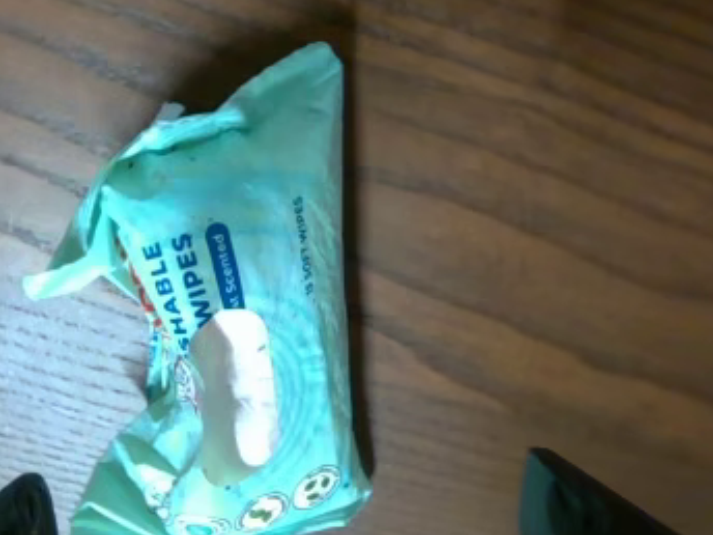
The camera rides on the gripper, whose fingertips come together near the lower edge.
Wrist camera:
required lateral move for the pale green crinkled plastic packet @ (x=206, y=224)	Left
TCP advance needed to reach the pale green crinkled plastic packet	5 centimeters
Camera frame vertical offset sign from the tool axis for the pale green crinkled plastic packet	Up
